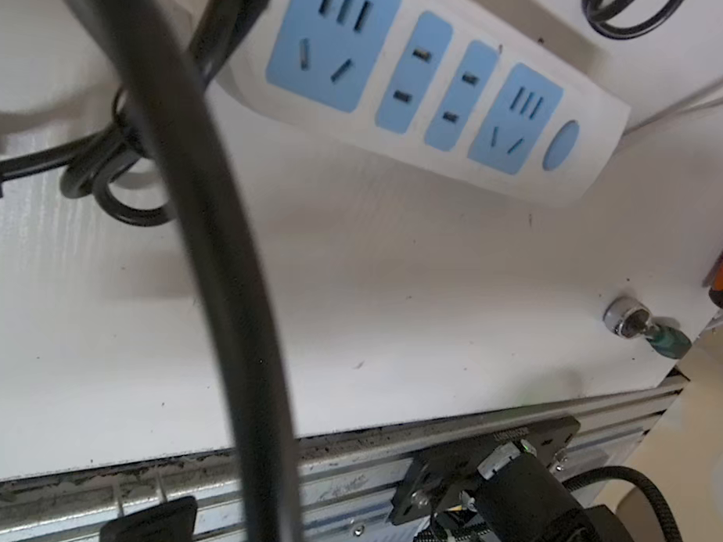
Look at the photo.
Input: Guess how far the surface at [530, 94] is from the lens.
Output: The depth is 0.202 m.
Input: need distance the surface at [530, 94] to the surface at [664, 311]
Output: The distance is about 0.349 m.
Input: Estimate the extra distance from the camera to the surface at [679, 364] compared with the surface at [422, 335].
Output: My estimate is 0.354 m.
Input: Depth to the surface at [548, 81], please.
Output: Depth: 0.204 m.
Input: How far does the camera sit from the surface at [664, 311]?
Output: The surface at [664, 311] sits about 0.483 m away.
